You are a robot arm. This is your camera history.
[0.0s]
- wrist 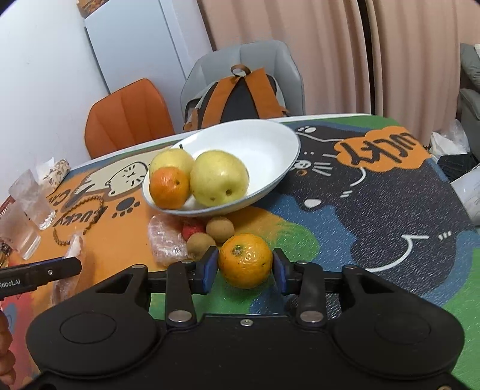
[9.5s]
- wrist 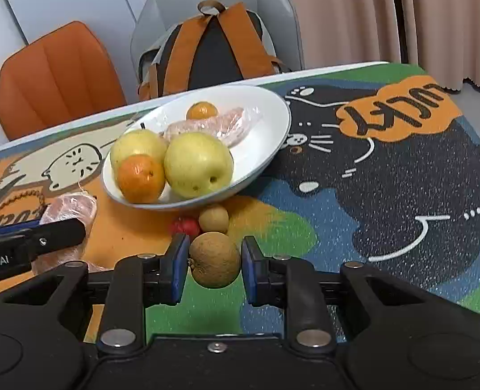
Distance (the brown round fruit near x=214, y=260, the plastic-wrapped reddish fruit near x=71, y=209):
5 inches
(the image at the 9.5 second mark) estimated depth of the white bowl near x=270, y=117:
13 inches
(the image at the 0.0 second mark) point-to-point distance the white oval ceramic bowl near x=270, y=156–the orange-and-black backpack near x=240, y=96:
18 inches
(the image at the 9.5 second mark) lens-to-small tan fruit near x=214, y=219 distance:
11 inches
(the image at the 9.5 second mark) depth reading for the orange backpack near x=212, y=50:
27 inches
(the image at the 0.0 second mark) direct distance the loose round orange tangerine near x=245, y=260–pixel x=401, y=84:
63 inches
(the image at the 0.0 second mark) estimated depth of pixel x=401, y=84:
42 inches
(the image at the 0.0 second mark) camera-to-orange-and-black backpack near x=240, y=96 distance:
25 inches
